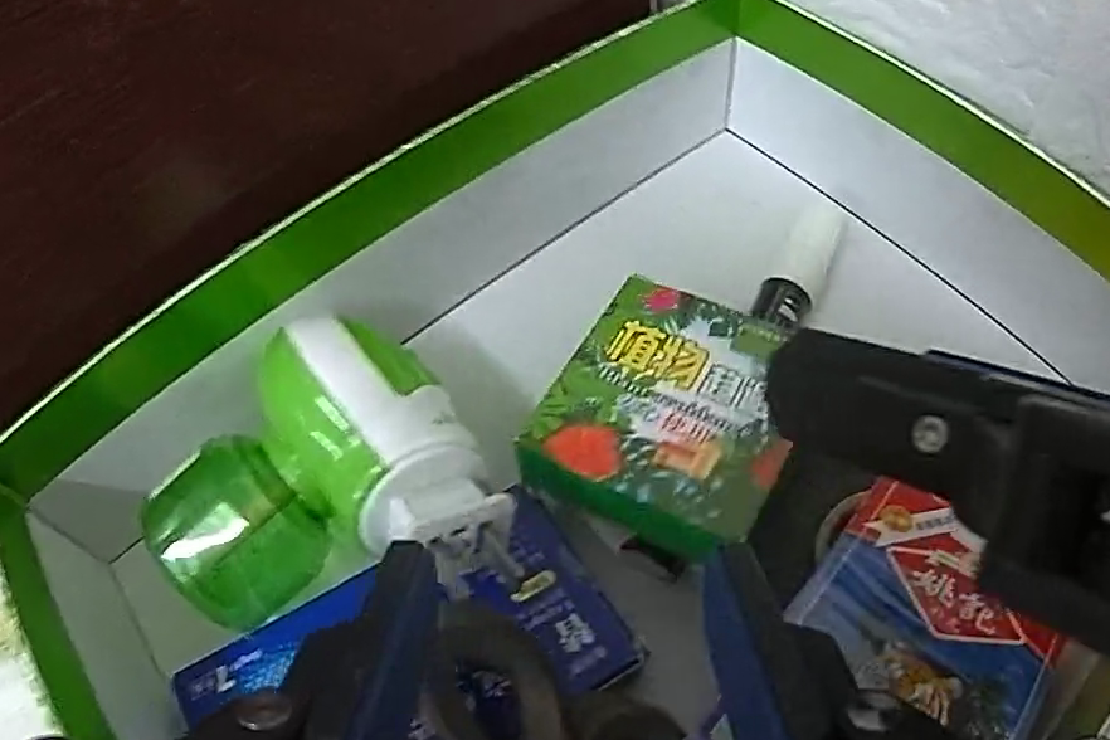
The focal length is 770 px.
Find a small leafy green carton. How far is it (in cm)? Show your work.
Position in the image: (653, 415)
Edge pixels: (613, 523), (729, 307)
Size in pixels = sqrt((729 - 613)**2 + (523 - 307)**2) = 245 px
Real size ~ 5.9 cm
Depth = focal length * real size / size in pixels = 770 * 5.9 / 245 = 18.5 cm
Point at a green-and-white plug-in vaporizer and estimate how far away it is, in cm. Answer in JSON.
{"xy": [313, 466], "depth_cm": 16.0}
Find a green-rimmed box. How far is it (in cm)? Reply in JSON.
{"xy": [376, 252], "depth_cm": 20.2}
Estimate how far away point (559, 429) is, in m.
0.175
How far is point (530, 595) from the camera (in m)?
0.172
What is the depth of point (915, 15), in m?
0.191
